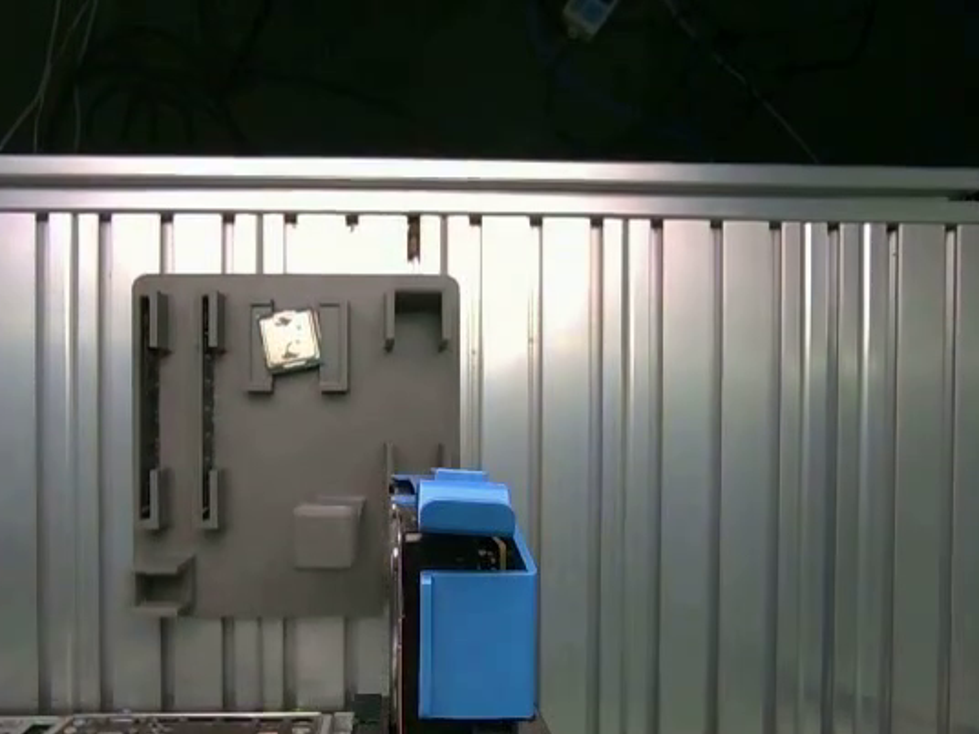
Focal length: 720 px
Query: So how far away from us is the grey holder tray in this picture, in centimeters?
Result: around 46.0 cm
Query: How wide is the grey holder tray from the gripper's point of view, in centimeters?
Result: around 19.8 cm
